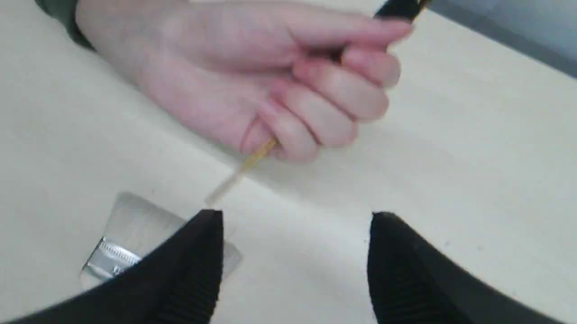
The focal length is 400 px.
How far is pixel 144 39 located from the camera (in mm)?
226

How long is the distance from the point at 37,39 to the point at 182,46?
23.5 centimetres

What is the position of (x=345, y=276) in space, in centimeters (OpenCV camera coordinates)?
(4.3, 9.6, 31.1)

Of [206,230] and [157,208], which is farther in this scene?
[157,208]

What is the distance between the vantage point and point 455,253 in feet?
1.026

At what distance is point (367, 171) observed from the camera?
33.0 centimetres

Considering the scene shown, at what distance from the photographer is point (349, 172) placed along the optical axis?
331 millimetres

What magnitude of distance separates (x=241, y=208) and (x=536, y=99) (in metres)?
0.264

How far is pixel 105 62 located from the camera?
14.22 inches

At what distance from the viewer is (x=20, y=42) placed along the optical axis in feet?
1.211

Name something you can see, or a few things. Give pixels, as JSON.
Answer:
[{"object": "screwdriver", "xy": [253, 160]}]

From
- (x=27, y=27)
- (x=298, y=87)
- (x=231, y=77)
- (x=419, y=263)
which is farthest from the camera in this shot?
(x=27, y=27)

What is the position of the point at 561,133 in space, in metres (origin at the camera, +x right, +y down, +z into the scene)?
(0.225, -0.016, 0.334)

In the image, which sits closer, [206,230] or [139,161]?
[206,230]

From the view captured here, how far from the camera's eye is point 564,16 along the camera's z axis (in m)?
0.328

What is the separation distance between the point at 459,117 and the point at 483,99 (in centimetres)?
2.7

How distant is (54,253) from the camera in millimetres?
322

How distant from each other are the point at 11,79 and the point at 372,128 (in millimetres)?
321
